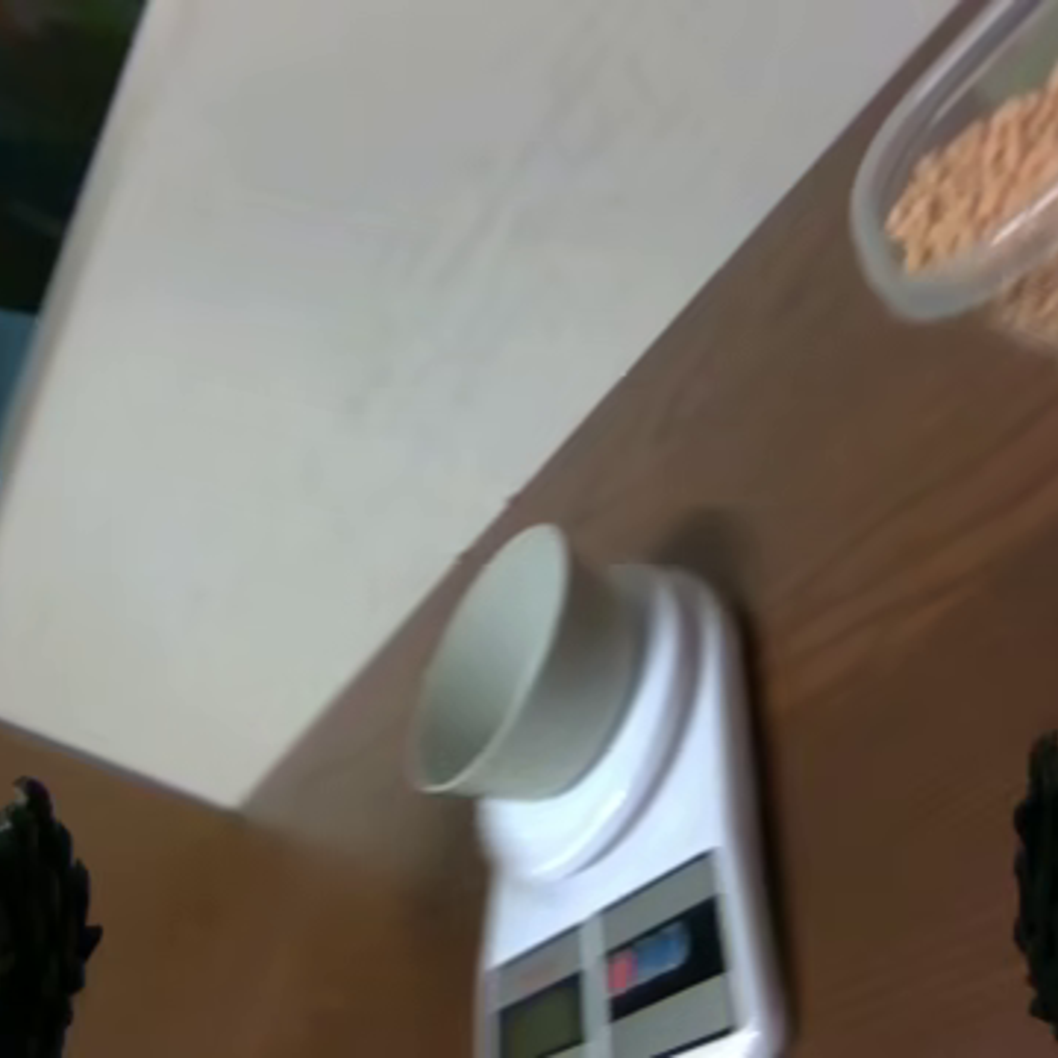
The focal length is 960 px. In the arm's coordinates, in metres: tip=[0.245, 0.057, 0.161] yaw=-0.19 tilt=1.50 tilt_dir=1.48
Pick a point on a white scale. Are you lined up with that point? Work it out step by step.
White scale: at (627, 959)
Where the gripper would land if lowered vertically: right of the image
Gap right in the image ≈ -0.163 m
Gap up in the image ≈ 0.139 m
Image right, in the arm's axes = (cos(yaw), sin(yaw)) = (cos(-0.19), sin(-0.19)) = (0.982, -0.189)
Image up, in the arm's axes = (-sin(yaw), cos(yaw)) = (0.189, 0.982)
Move = gap right · image right + gap up · image up = -0.163 · (0.982, -0.189) + 0.139 · (0.189, 0.982) = (-0.134, 0.167) m
New position = tip + move = (0.245, 0.057) + (-0.134, 0.167) = (0.111, 0.224) m
Length of the move = √((-0.134)² + 0.167²) = 0.214 m
Lined up (within 0.02 m)? 0.214 ≥ 0.02, so no
